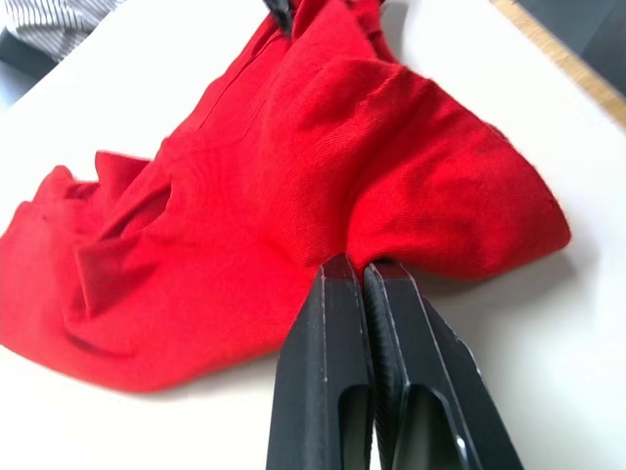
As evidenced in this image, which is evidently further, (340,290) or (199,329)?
(199,329)

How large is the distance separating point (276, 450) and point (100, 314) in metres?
0.142

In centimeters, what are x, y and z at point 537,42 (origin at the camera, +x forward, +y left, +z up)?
(14.9, -8.8, 7.5)

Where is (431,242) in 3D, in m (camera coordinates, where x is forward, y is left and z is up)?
(0.092, -0.028, -0.002)

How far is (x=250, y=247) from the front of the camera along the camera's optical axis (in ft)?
0.452

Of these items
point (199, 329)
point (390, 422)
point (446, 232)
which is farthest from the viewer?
point (199, 329)

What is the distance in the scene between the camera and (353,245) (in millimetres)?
97

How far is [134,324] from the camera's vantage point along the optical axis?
0.507 feet

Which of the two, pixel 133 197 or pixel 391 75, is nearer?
pixel 391 75

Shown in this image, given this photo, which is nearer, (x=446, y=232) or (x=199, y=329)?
(x=446, y=232)

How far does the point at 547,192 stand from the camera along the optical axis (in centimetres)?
9.5

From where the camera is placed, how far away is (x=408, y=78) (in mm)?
103

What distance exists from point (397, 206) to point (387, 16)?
0.583 ft

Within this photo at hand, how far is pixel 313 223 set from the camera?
104mm

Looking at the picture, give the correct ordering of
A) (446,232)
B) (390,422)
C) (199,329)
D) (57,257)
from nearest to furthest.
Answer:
1. (390,422)
2. (446,232)
3. (199,329)
4. (57,257)

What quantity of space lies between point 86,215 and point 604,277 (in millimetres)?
230

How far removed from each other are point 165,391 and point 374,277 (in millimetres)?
126

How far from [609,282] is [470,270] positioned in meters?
0.035

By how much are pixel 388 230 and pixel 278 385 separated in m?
0.049

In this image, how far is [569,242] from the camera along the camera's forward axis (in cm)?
10.1

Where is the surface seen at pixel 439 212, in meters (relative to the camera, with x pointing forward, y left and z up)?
(0.096, -0.031, 0.005)

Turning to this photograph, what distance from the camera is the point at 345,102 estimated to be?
10.4 cm

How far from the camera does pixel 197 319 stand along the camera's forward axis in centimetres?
13.8
